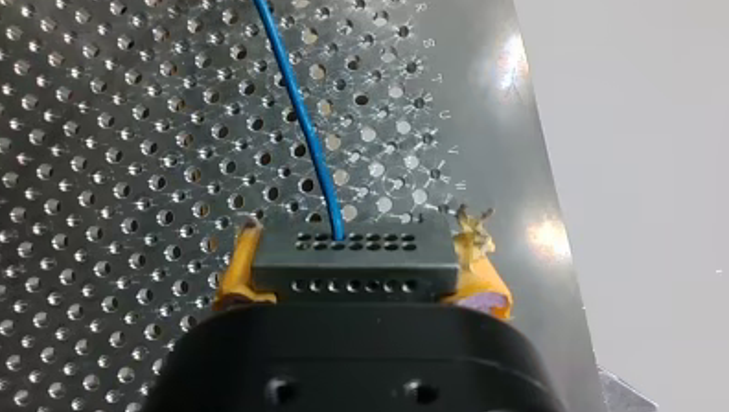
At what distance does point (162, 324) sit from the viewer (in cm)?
30.3

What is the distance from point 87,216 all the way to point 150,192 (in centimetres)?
3.7

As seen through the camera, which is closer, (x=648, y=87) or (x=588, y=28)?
(x=588, y=28)

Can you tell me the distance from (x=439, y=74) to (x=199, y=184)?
5.73 inches

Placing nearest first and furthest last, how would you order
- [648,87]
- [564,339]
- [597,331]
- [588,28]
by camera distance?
[564,339] → [597,331] → [588,28] → [648,87]

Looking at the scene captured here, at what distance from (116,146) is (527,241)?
23.2cm

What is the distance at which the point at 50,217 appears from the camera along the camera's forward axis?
0.30 m

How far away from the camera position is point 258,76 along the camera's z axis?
306mm

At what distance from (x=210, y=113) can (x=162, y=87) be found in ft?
0.10

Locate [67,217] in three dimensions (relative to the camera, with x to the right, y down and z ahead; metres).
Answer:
(-0.165, 0.007, 0.305)

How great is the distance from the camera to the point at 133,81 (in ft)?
1.02

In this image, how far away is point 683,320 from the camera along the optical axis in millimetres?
346

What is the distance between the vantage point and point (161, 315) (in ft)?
0.99

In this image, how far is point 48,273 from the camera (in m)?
0.30

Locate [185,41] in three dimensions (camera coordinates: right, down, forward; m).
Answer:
(-0.100, -0.092, 0.307)

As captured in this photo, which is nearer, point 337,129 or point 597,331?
point 337,129

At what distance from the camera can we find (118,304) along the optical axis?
30.3 cm
